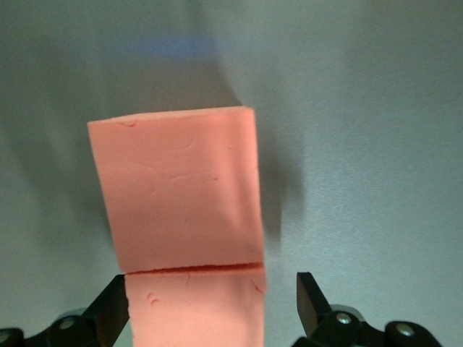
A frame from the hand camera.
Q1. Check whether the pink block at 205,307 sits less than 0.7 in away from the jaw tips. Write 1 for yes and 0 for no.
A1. 0

